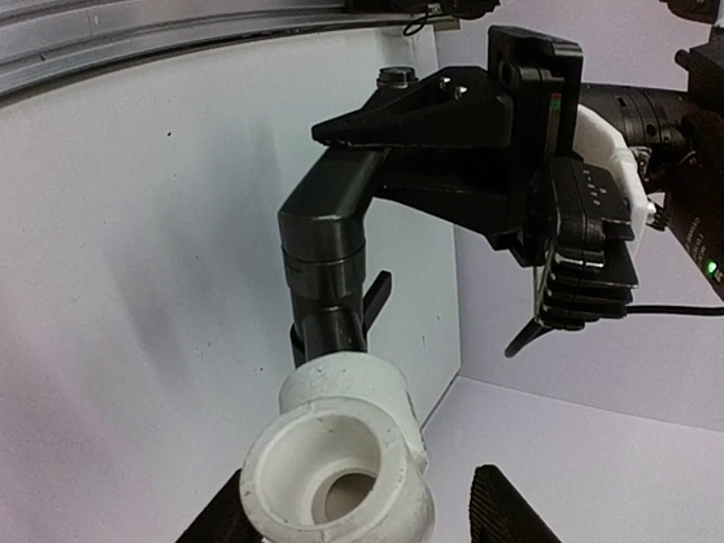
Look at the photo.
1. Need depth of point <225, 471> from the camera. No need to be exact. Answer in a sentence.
The distance from the camera to point <225, 471> is 0.42 metres.
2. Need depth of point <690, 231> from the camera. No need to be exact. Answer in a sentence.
The distance from the camera to point <690, 231> is 0.16 metres.
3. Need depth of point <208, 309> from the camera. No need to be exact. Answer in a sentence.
The distance from the camera to point <208, 309> is 0.38 metres.
